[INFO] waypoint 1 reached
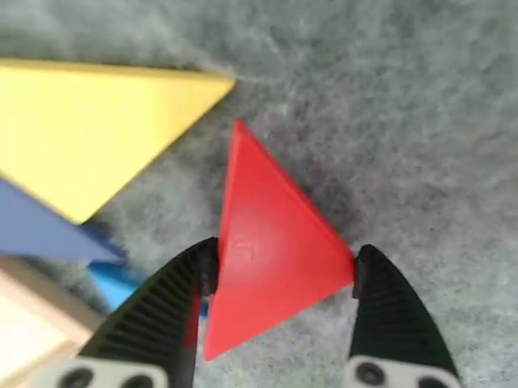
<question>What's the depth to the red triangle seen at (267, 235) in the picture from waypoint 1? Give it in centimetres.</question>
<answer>11.3 centimeters</answer>
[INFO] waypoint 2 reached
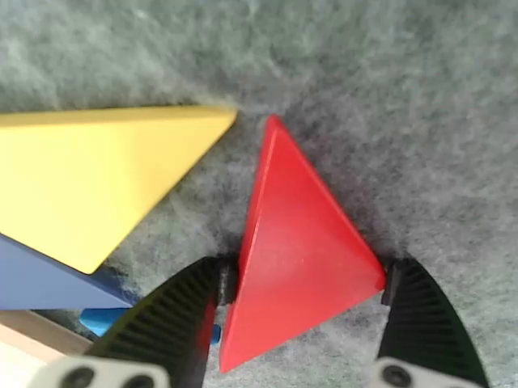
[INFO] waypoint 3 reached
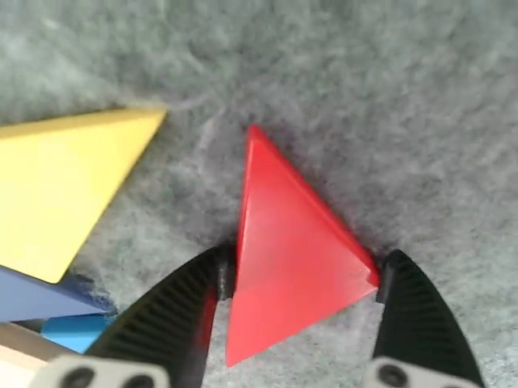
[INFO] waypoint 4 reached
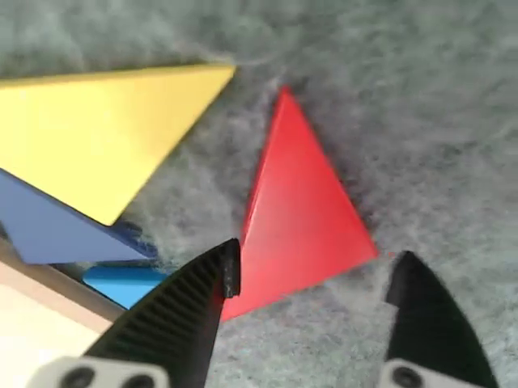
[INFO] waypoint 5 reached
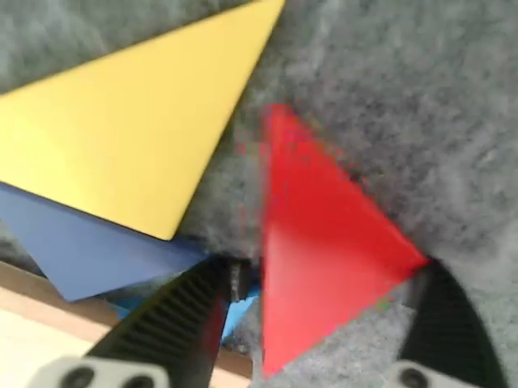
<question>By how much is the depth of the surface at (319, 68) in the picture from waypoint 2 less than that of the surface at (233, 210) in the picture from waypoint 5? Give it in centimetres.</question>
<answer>2.8 centimeters</answer>
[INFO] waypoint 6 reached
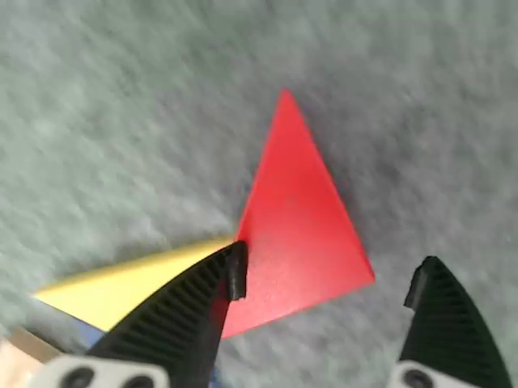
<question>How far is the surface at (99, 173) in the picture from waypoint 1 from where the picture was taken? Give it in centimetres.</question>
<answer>11.7 centimeters</answer>
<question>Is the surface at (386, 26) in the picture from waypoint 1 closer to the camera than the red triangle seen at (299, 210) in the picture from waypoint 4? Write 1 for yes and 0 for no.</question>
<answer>1</answer>
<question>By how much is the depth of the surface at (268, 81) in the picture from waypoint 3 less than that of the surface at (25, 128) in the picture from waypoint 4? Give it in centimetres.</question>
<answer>2.7 centimeters</answer>
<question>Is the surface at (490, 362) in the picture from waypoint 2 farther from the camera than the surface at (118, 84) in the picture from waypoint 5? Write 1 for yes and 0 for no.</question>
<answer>1</answer>
